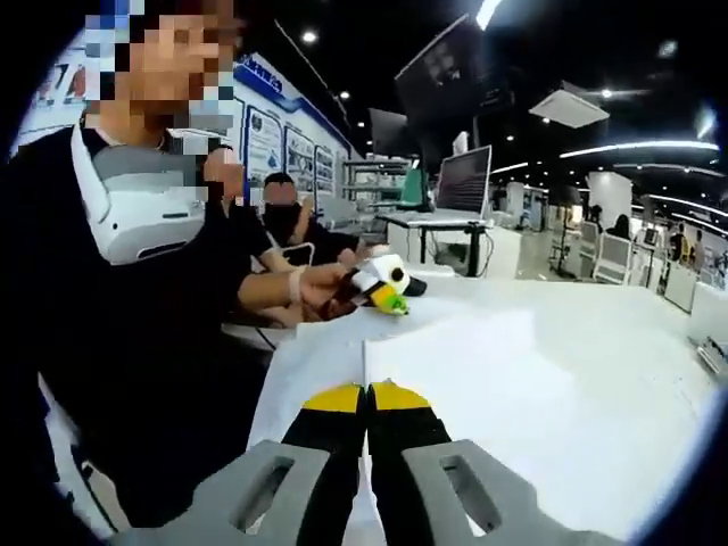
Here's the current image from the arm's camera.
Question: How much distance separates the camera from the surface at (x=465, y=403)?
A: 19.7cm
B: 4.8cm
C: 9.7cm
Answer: A

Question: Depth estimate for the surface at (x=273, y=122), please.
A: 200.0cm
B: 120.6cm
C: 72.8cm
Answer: A

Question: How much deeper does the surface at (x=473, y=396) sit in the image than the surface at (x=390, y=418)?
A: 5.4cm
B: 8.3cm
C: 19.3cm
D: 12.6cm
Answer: D

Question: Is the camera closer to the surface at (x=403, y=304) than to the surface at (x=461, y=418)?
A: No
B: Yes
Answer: A

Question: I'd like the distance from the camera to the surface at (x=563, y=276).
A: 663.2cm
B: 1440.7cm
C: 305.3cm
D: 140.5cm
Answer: C

